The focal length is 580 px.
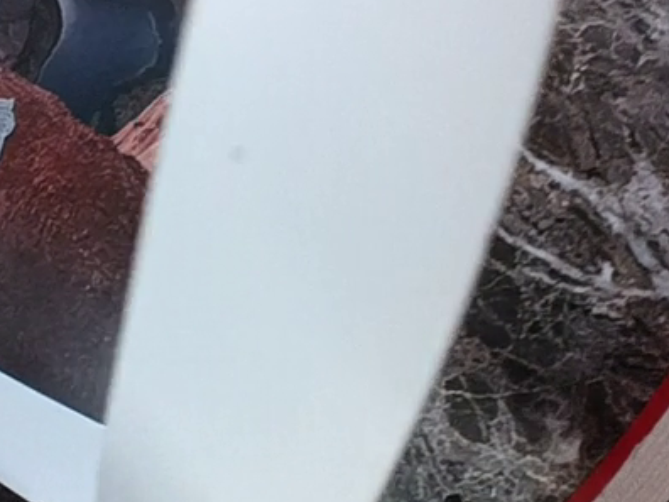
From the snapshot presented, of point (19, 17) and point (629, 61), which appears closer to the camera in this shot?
point (629, 61)

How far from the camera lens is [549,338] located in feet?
0.481

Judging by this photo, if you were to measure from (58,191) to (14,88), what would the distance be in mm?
61

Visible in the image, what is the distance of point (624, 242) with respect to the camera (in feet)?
0.464

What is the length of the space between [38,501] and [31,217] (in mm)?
116

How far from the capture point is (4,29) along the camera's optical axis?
222mm

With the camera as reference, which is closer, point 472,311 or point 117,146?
point 472,311

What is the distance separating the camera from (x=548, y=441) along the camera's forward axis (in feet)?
0.473

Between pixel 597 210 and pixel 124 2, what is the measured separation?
0.582ft

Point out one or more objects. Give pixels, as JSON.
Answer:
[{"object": "white mat", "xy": [328, 227]}]

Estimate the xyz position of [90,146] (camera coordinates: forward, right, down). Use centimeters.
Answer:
(19.4, -8.8, -3.8)

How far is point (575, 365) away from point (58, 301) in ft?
0.569

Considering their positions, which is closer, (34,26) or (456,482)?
(456,482)

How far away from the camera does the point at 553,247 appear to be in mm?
148

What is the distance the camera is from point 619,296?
14.1 cm

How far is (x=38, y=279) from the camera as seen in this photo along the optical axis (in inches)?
7.86

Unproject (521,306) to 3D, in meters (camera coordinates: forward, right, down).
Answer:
(0.150, 0.050, 0.015)

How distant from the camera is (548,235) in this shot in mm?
148
